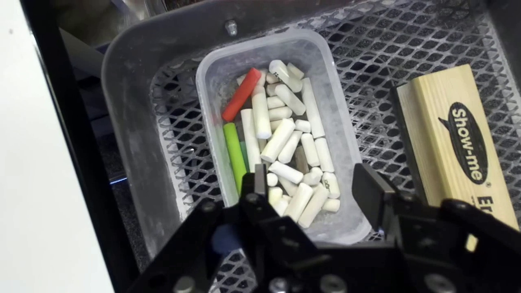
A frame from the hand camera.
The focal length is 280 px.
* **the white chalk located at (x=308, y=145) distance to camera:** 0.215 meters
